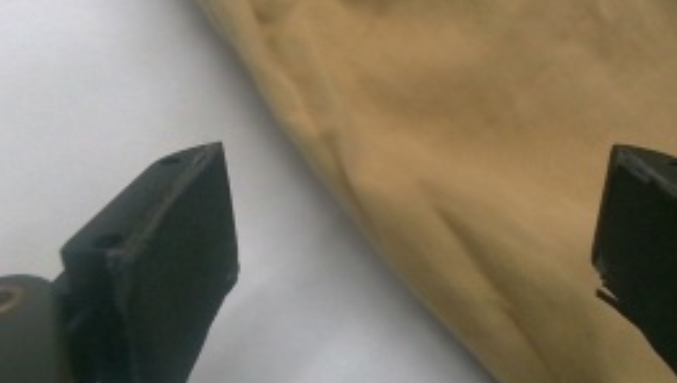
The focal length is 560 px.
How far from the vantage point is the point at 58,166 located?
5.88 inches

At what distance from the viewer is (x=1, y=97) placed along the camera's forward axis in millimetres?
157

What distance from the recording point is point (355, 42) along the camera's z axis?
15.1 cm

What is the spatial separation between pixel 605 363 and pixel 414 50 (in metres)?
0.090

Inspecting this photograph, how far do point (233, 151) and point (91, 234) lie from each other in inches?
3.23

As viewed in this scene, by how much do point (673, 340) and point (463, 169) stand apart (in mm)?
65

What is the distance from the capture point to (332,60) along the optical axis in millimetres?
146

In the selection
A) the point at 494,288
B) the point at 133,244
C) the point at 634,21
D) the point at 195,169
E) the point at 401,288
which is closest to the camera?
the point at 133,244

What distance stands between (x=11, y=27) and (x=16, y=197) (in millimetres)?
54

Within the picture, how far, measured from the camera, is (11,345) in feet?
0.214

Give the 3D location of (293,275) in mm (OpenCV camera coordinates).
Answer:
(-11, 22, 144)

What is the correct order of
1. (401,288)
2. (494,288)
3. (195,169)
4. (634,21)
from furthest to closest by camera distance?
(634,21) → (401,288) → (494,288) → (195,169)

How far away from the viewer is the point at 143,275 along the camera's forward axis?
76mm

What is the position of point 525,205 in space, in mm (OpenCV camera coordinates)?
(45, 3, 133)

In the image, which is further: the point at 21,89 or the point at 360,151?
the point at 21,89

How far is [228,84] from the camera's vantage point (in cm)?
16.9

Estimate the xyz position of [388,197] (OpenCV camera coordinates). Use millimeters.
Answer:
(11, 2, 121)

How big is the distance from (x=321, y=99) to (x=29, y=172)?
7.8cm

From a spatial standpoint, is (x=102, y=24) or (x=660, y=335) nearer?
(x=660, y=335)

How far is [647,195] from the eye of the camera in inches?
3.51

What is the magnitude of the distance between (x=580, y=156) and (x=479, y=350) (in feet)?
0.205

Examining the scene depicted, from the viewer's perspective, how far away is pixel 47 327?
6.8cm

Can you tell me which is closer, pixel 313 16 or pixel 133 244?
pixel 133 244
